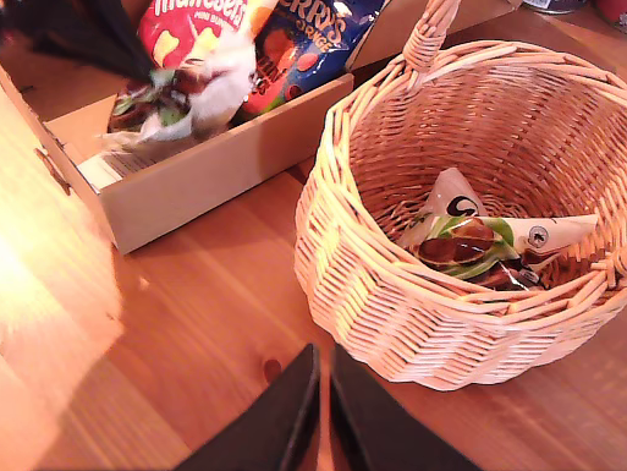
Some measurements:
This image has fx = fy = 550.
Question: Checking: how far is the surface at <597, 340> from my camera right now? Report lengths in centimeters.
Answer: 36.8cm.

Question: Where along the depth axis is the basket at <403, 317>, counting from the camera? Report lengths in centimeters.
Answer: 26.7cm.

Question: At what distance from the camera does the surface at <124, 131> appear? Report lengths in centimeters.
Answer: 38.6cm.

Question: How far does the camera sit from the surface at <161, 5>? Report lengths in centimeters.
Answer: 44.3cm.

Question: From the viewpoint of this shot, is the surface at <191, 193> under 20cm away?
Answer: No.

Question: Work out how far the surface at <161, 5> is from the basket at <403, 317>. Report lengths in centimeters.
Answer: 32.7cm.

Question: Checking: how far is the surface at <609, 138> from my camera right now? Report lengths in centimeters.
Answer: 34.2cm.

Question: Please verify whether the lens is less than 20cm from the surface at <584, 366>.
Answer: No.

